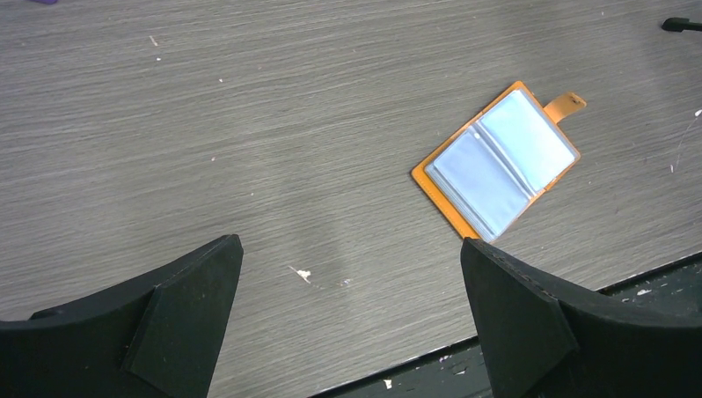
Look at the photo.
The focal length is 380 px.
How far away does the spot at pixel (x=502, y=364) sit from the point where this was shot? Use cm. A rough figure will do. Its depth is about 11 centimetres.
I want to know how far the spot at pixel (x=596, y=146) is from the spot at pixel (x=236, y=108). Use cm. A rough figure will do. My estimate is 38 centimetres.
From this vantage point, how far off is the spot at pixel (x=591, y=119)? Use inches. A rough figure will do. The camera is 16 inches from the spot at pixel (x=591, y=119).
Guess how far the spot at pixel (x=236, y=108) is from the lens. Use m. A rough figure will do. Around 0.34 metres.
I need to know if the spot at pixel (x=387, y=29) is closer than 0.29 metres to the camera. nope
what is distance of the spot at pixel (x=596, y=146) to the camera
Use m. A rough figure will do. It's roughly 0.40 metres from the lens.
